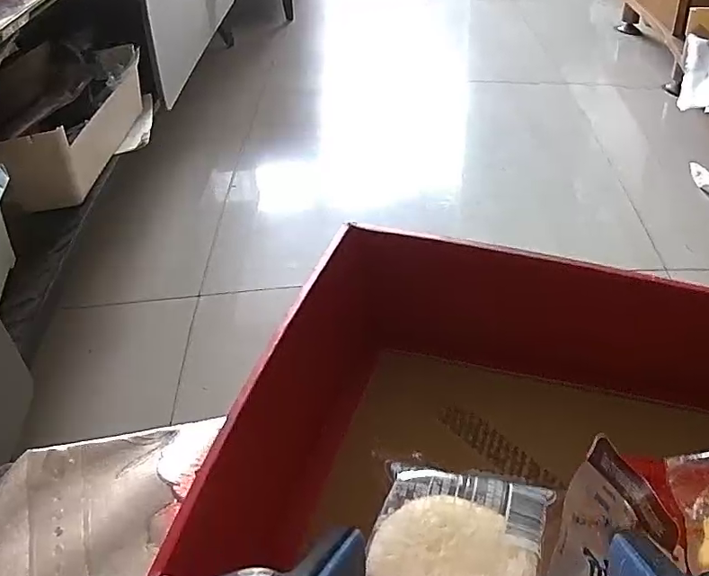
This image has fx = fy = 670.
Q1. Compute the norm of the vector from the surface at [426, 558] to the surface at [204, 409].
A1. 48.3 centimeters

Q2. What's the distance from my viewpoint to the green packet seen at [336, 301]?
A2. I can't spot any green packet.

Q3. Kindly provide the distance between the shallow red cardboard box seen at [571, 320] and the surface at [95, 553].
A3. 22.9 centimeters

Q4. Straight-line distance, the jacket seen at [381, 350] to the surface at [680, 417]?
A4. No jacket in view, so I can't say.

